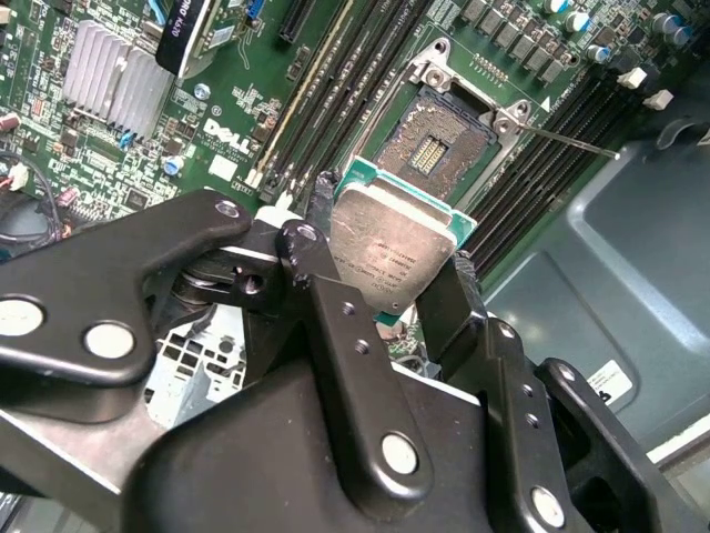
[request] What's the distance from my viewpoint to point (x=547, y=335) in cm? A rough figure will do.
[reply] 24 cm.
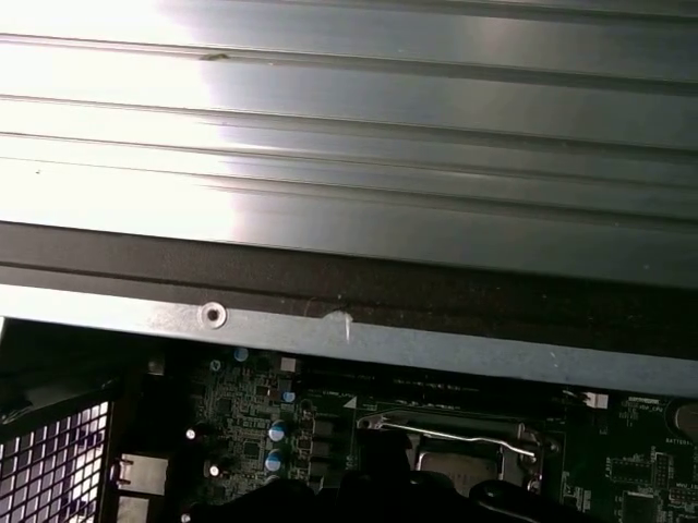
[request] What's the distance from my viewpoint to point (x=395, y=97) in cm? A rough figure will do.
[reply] 25 cm.
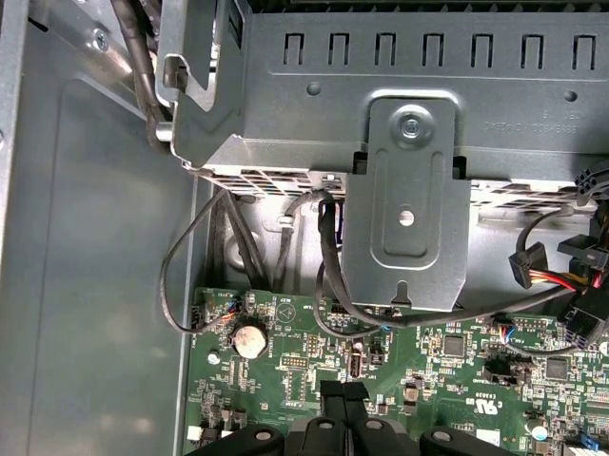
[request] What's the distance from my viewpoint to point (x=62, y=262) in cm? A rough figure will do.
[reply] 13 cm.
